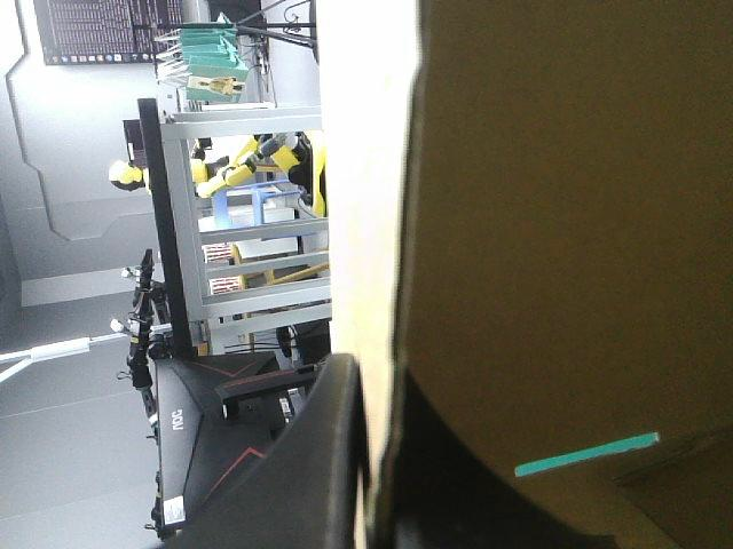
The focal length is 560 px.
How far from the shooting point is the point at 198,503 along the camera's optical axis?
2488 mm

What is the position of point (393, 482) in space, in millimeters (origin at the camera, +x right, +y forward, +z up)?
(4, 74, -31)

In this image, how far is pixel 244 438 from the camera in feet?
9.957

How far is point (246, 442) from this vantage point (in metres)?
2.994

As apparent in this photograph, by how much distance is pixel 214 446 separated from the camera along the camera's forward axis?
2946mm

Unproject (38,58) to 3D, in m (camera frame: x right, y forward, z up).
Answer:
(-2.234, 3.955, 1.300)

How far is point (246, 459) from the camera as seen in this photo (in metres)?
2.834

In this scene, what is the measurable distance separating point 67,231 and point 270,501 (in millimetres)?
4919

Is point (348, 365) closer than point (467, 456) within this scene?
No

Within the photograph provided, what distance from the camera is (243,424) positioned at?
10.444 feet

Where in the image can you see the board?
(573, 229)

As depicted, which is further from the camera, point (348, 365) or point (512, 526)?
point (348, 365)

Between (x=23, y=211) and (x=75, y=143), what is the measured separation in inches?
25.86

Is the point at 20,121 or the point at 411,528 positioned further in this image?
the point at 20,121

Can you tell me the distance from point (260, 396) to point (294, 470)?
11.942 ft

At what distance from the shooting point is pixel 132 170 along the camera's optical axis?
4.185 metres

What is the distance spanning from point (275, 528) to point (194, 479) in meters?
2.903

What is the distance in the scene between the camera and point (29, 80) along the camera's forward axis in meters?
3.984
